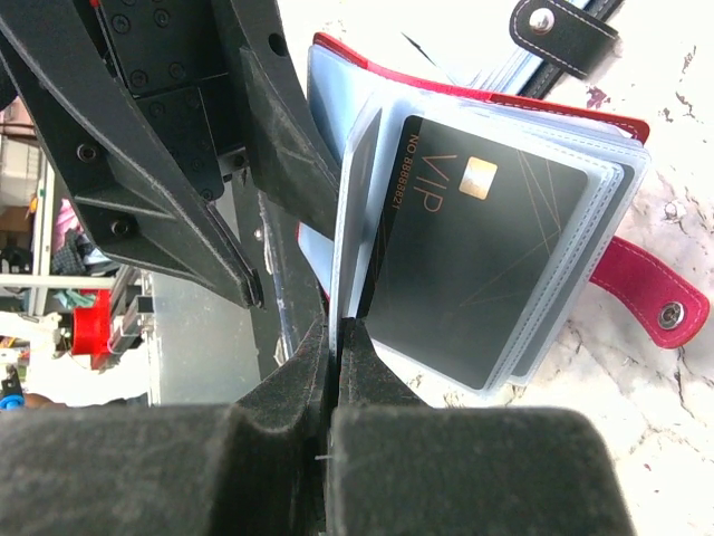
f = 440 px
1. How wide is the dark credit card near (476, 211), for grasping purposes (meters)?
0.051 meters
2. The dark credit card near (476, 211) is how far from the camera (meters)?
0.128 meters
